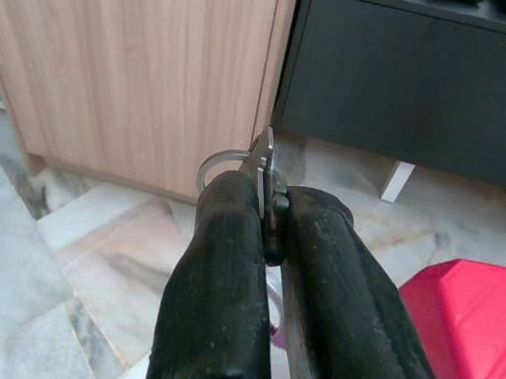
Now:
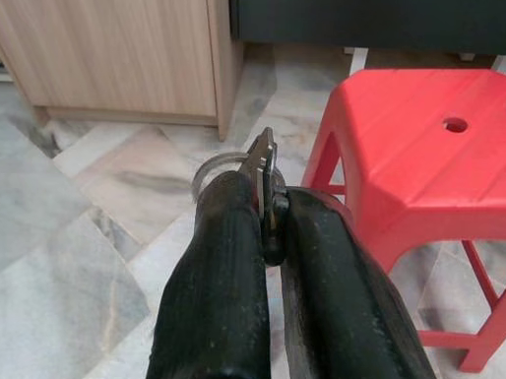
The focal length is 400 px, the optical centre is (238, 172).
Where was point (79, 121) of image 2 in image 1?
[78, 176]
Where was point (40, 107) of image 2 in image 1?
[36, 156]
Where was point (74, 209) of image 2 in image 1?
[49, 296]
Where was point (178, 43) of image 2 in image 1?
[214, 130]
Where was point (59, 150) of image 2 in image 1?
[47, 210]
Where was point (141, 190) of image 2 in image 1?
[134, 285]
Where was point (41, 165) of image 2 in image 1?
[22, 227]
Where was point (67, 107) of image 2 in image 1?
[67, 162]
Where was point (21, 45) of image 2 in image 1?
[28, 91]
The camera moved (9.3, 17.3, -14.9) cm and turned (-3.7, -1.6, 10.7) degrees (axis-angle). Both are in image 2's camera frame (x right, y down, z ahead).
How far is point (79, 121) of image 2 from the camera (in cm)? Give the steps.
In image 1: (78, 176)
Lens distortion: small
With the camera's turn undone = (78, 176) rotated by (3.7, 1.6, -10.7) degrees = (92, 179)
Parallax in y = 179 − 121 = 58 px
Pixels from centre = 179 − 172 = 7 px
Depth = (focal length × move down − pixels from centre × move ahead) ÷ parallax = (400 × 17.3 − 7 × (-14.9)) ÷ 58 = (6920 − (-104.3)) ÷ 58 = 7024.3 ÷ 58 = 121.1 cm
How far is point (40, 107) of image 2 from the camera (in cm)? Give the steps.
In image 1: (36, 156)
Lens distortion: small
With the camera's turn undone = (36, 156) rotated by (3.7, 1.6, -10.7) degrees = (48, 167)
Parallax in y = 167 − 107 = 60 px
Pixels from centre = 167 − 172 = -5 px
Depth = (focal length × move down − pixels from centre × move ahead) ÷ parallax = (400 × 17.3 − (-5) × (-14.9)) ÷ 60 = (6920 − 74.5) ÷ 60 = 6845.5 ÷ 60 = 114.1 cm
